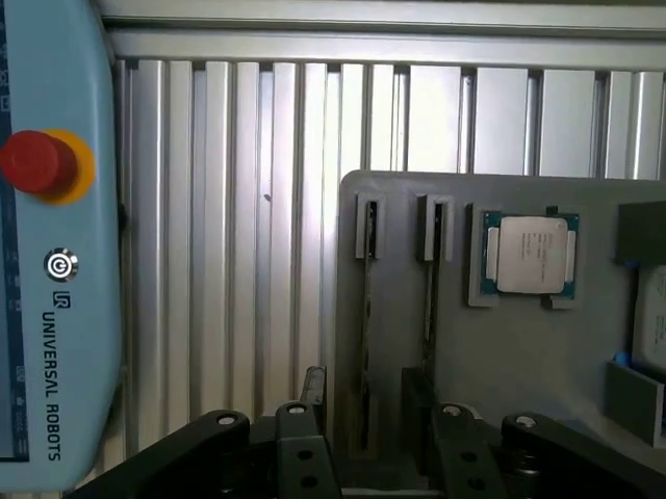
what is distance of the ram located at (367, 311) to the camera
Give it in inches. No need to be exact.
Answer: about 9 in
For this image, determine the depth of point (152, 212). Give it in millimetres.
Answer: about 244 mm
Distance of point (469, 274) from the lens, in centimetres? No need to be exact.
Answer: about 23 cm
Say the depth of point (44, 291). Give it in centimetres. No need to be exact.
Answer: about 21 cm
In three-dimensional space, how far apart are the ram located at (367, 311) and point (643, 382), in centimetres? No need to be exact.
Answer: about 15 cm
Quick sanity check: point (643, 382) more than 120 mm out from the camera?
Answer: yes
